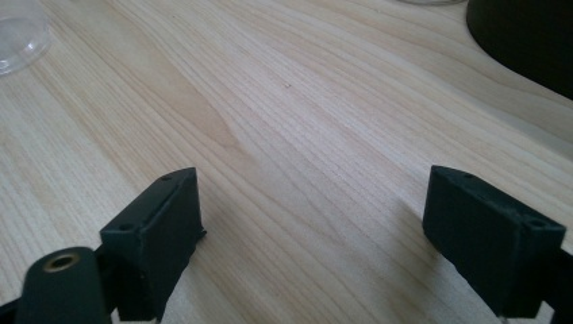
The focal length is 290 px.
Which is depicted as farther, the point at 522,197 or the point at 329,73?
the point at 329,73

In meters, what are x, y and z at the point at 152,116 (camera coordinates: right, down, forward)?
(-0.057, -0.019, 0.125)

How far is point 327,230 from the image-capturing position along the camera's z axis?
100mm

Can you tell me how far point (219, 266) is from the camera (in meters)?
0.095

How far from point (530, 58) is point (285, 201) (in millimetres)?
125

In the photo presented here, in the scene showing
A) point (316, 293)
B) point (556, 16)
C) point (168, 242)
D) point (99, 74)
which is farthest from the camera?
point (99, 74)

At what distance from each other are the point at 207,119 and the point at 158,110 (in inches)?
0.88

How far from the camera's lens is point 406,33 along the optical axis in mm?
151

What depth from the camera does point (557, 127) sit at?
0.121 m

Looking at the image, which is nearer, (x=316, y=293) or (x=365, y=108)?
(x=316, y=293)

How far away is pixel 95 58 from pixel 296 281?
140mm

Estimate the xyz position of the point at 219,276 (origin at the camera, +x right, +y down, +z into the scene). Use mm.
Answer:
(-21, 36, 93)

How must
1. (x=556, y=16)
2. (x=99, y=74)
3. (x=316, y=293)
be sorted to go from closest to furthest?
(x=316, y=293)
(x=556, y=16)
(x=99, y=74)

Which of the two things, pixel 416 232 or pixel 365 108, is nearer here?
pixel 416 232

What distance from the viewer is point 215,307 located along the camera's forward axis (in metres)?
0.089

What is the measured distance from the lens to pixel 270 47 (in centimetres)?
14.6

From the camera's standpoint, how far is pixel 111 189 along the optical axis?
108 mm

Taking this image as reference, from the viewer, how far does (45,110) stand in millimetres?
127

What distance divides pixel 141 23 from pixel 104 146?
78 mm

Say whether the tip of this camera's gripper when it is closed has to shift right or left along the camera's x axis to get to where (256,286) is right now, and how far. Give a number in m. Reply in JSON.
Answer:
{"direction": "left", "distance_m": 0.018}

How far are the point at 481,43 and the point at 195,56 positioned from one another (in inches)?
5.55

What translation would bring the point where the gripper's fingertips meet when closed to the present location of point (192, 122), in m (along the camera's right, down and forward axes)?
(-0.048, -0.023, 0.011)

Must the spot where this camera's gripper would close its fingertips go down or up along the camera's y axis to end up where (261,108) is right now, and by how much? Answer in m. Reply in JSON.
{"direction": "up", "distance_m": 0.029}

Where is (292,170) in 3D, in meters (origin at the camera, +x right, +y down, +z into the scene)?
(0.002, 0.003, 0.112)

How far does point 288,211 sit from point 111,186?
0.218 feet

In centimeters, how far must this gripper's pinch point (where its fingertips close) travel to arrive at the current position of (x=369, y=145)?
2.8

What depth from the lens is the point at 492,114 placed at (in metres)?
0.124
